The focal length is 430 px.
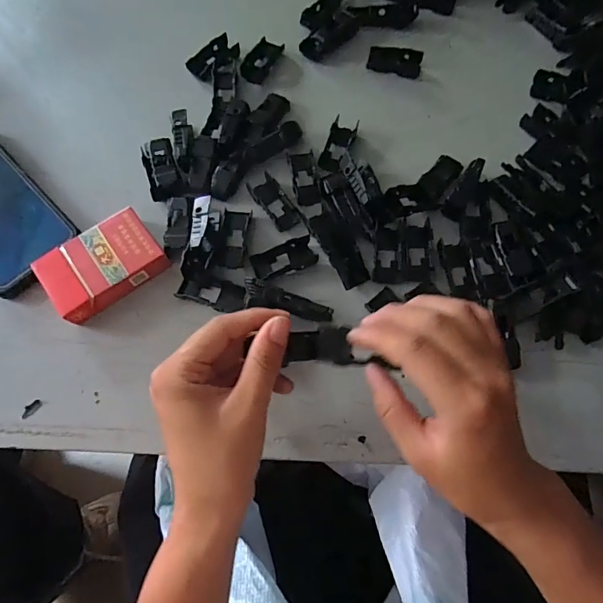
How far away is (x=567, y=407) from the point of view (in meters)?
0.315

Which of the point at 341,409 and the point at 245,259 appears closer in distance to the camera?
the point at 341,409

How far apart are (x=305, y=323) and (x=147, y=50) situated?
13.69 inches

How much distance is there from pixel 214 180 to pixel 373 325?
214 mm

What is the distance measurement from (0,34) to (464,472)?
1.949ft

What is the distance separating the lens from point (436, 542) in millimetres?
349

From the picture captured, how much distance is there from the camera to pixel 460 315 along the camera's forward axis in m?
0.233

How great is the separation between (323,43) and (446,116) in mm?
145

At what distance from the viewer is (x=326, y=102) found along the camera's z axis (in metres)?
0.414

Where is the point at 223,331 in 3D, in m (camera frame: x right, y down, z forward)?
(-0.043, 0.017, 0.238)

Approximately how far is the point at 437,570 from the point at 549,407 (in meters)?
0.150

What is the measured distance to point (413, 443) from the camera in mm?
228

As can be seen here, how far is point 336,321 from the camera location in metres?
0.340

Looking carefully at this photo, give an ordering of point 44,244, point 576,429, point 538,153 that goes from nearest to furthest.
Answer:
point 576,429 < point 44,244 < point 538,153

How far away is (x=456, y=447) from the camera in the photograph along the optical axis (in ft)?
0.694

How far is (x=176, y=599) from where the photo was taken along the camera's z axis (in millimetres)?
208

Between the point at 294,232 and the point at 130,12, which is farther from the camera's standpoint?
the point at 130,12

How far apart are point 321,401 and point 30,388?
217 millimetres

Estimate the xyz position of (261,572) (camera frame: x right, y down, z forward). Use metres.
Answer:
(-0.032, 0.220, 0.348)

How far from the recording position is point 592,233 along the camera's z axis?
13.84 inches

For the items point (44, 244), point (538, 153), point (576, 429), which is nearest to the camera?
point (576, 429)

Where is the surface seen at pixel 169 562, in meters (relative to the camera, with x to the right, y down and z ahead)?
(-0.065, 0.129, 0.213)
